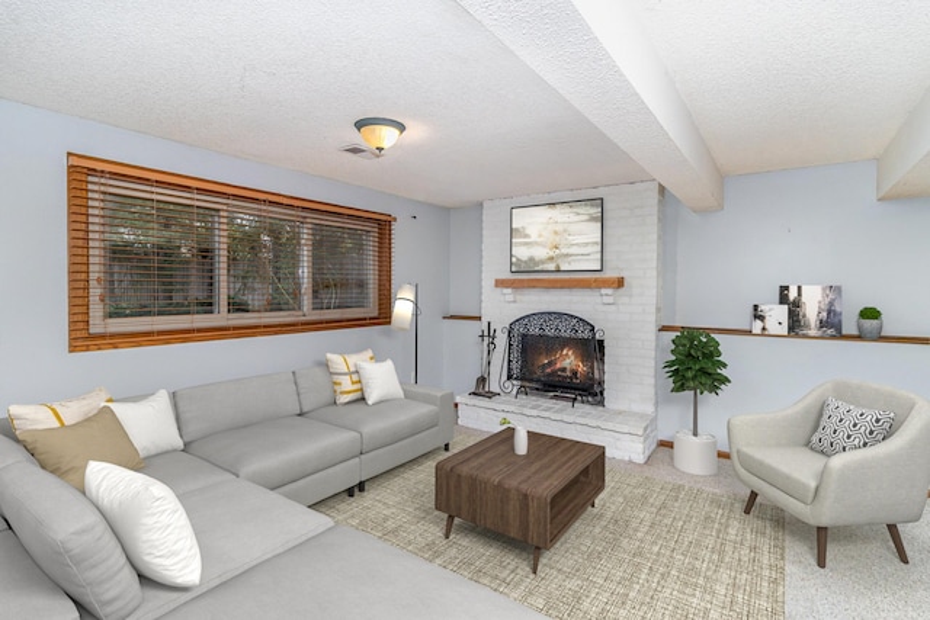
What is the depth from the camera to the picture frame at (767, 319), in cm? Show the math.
Opposite edges: (751, 320), (788, 320)
Actual span parallel to the image plane ≈ 32.2 cm
Span in the image = 788 - 751 = 37 px
Focal length ≈ 460 px
Depth = focal length * actual span / span in the image = 460 * 32.2 / 37 = 400.3 cm
